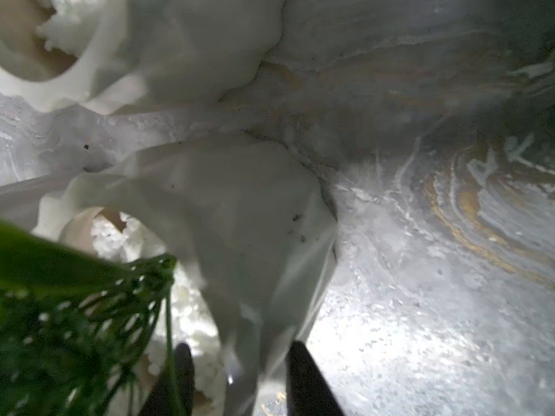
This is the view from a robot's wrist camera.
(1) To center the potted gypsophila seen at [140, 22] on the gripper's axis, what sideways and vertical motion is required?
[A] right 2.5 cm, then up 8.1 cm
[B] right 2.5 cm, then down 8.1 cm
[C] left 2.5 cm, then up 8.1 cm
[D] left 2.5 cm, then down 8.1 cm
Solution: [C] left 2.5 cm, then up 8.1 cm
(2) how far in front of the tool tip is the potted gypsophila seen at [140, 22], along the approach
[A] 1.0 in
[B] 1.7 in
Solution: [A] 1.0 in
